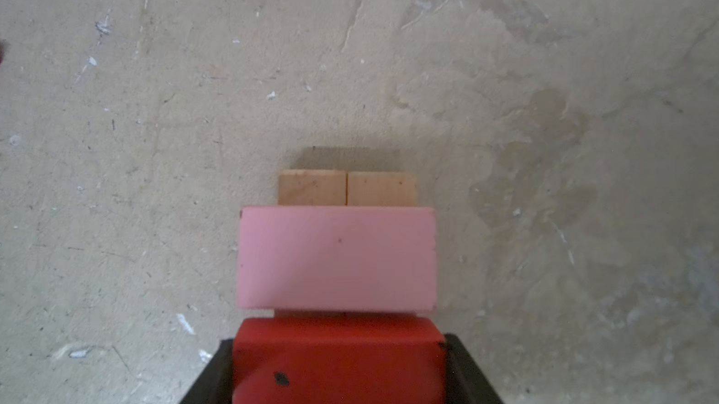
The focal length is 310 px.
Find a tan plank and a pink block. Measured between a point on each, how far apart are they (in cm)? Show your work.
Tan plank: at (374, 187), depth ≈ 11.0 cm
Pink block: at (322, 258), depth ≈ 9.3 cm
Gap in the image plane ≈ 2.6 cm
Depth gap = 11.0 - 9.3 = 1.7 cm
Total distance = √(gap in the image plane² + depth gap²) = √(2.6² + 1.7²) = 3.1 cm
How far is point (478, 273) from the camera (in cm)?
12.0
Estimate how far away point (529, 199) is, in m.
0.122
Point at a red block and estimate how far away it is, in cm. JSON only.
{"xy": [334, 381], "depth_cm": 8.5}
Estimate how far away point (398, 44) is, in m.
0.128
